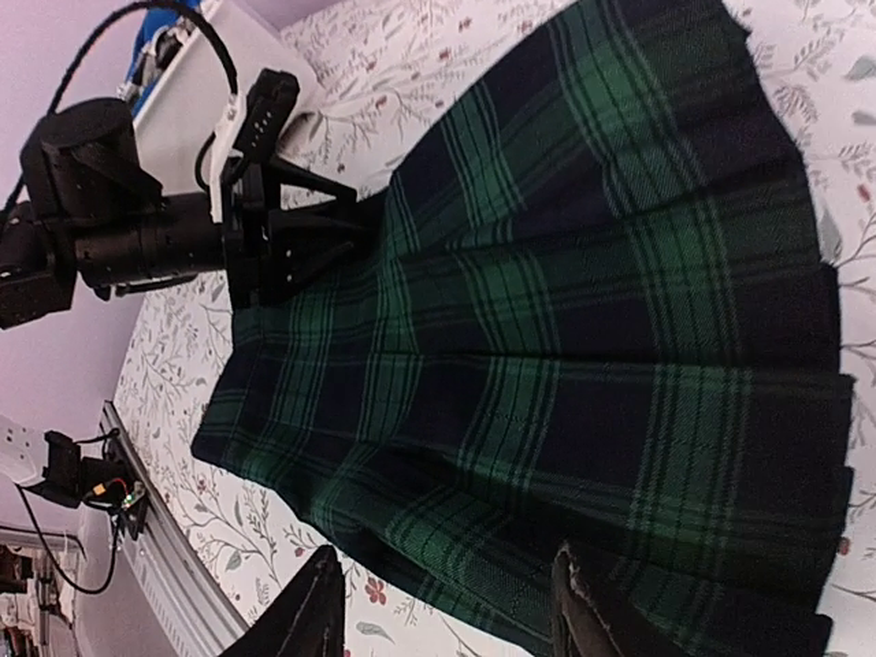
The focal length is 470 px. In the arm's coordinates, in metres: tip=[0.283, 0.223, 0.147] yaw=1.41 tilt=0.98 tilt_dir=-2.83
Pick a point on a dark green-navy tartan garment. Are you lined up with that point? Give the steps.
Dark green-navy tartan garment: at (579, 348)
Where the gripper would land if it went straight down: (579, 534)
Error right in the image ≈ 0.003 m
Error up in the image ≈ 0.079 m
Image right, in the arm's axes = (cos(yaw), sin(yaw)) = (cos(1.41), sin(1.41)) = (0.160, 0.987)
Image up, in the arm's axes = (-sin(yaw), cos(yaw)) = (-0.987, 0.160)
Move = error right × image right + error up × image up = 0.003 × (0.160, 0.987) + 0.079 × (-0.987, 0.160) = (-0.077, 0.016) m
Goal = tip + move = (0.283, 0.223) + (-0.077, 0.016) = (0.206, 0.239) m
Distance to move = √((-0.077)² + 0.016²) = 0.079 m
Lined up (within 0.02 m)? 0.079 ≥ 0.02, so no
